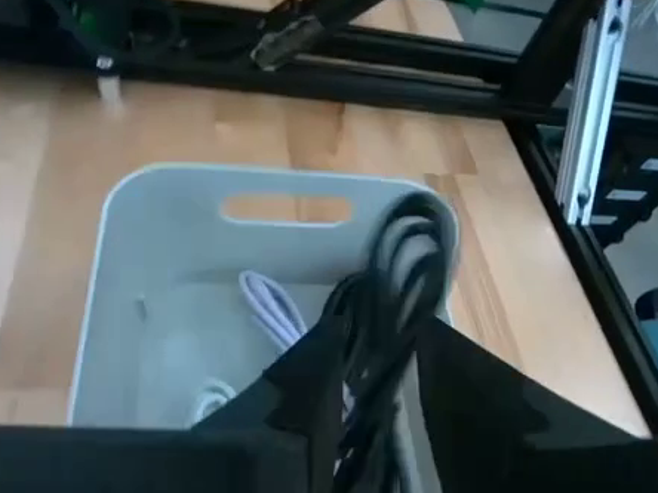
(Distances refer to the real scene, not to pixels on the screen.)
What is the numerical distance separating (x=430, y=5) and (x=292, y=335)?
0.38 metres

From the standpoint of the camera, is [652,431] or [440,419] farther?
[652,431]

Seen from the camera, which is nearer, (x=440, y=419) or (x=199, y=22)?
(x=440, y=419)

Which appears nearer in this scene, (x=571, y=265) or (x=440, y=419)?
(x=440, y=419)

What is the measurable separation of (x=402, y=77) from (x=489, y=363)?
1.058 feet

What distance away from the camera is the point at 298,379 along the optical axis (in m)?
0.07

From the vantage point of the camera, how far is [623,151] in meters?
0.43

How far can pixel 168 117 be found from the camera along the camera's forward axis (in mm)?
306

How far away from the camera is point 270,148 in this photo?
0.31 m

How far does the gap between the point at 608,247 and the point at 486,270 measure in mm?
371

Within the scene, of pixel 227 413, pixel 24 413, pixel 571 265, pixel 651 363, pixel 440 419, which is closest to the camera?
pixel 227 413

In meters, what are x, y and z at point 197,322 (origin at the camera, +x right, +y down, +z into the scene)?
(-0.063, 0.036, 0.231)

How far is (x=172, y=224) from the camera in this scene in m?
0.20

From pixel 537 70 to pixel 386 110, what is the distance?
11.9cm

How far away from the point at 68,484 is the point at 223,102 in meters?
0.31

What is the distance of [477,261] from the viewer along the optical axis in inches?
11.93

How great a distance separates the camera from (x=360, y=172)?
0.32 metres

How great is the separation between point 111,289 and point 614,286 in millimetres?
305

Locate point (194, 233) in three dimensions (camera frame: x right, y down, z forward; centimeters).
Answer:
(-5.8, -0.6, 20.8)

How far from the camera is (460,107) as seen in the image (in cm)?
37.9

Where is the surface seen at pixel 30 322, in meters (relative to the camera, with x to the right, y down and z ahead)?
(-0.135, 0.034, 0.217)

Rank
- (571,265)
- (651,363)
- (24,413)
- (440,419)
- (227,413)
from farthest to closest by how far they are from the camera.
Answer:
(571,265), (651,363), (24,413), (440,419), (227,413)

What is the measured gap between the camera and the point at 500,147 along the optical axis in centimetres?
37.7
